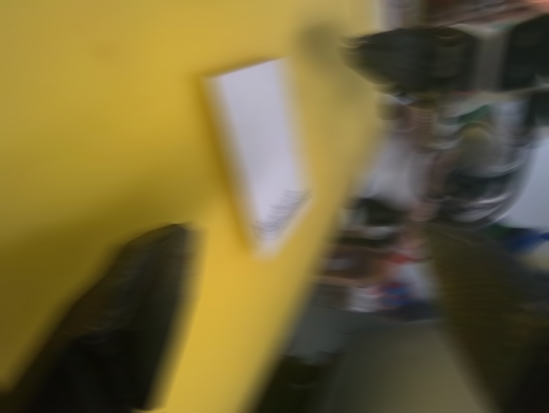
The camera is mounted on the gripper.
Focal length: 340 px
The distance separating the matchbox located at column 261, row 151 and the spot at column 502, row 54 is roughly 16.8 cm.
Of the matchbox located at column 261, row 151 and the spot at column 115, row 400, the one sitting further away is the matchbox located at column 261, row 151.
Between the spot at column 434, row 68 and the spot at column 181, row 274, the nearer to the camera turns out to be the spot at column 181, row 274.
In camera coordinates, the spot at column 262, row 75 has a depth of 16.6 cm.
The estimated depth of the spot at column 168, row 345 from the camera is 7.5 cm.
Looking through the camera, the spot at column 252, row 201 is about 16.0 cm away.
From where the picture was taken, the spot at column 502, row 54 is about 20.9 cm away.
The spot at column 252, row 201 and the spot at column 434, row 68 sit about 15.4 cm from each other.
